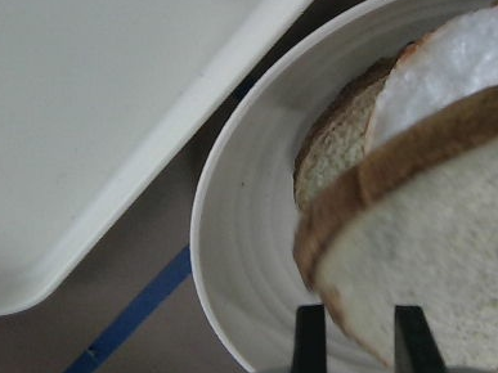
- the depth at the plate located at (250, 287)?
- 228 millimetres
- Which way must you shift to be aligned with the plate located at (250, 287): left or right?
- left
